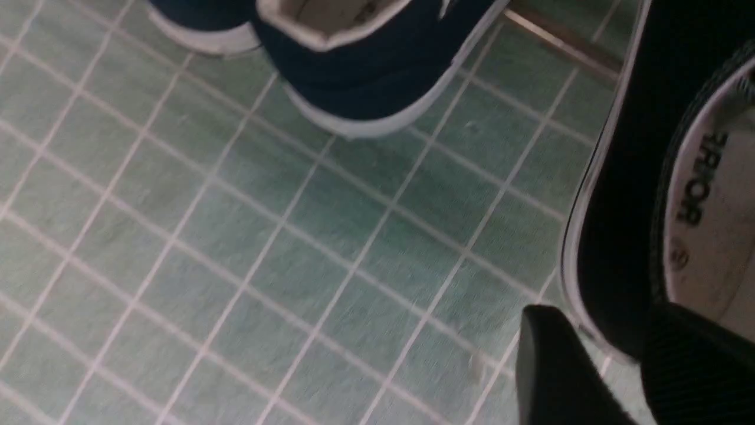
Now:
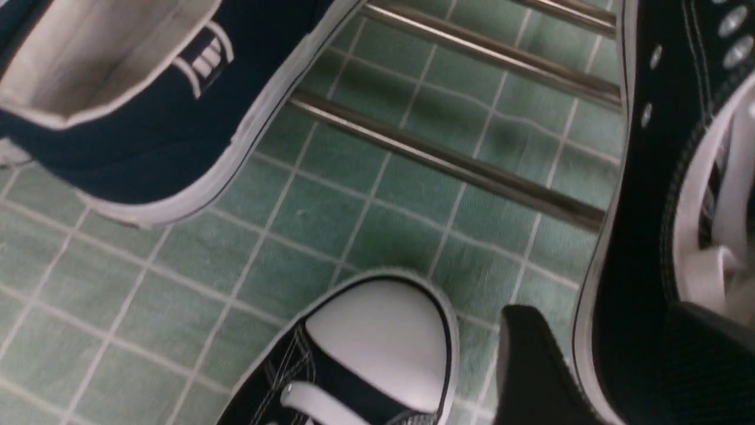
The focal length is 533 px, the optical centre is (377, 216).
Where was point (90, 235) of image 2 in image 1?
[266, 119]
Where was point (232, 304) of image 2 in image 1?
[393, 208]
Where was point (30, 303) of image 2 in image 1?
[209, 179]
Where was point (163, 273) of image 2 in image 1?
[334, 170]
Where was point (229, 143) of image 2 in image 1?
[450, 63]
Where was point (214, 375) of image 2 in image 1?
[373, 272]
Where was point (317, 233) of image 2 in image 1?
[484, 149]
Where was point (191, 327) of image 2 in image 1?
[355, 224]
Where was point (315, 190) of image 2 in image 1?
[488, 103]
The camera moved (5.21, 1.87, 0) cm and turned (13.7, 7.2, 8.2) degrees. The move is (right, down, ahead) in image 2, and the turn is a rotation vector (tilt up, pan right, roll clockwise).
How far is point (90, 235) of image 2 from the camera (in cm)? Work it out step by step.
Match in image 1: (266, 119)
Lens distortion: small
Without the rotation = (266, 119) rotated by (-13.7, -7.2, -8.2) degrees = (191, 268)
Disparity in x = 191 - 90 = 101 px
Pixels from centre = 191 - 377 = -186 px
Depth = (focal length * move right - pixels from centre * move ahead) / disparity = (533 * 5.21 - (-186) * 0) / 101 = (2776.93 - 0) / 101 = 2776.93 / 101 = 27.5 cm
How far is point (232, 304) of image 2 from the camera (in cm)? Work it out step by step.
Match in image 1: (393, 208)
Lens distortion: small
Without the rotation = (393, 208) rotated by (-13.7, -7.2, -8.2) degrees = (333, 340)
Disparity in x = 333 - 232 = 101 px
Pixels from centre = 333 - 377 = -44 px
Depth = (focal length * move right - pixels from centre * move ahead) / disparity = (533 * 5.21 - (-44) * 0) / 101 = (2776.93 - 0) / 101 = 2776.93 / 101 = 27.5 cm
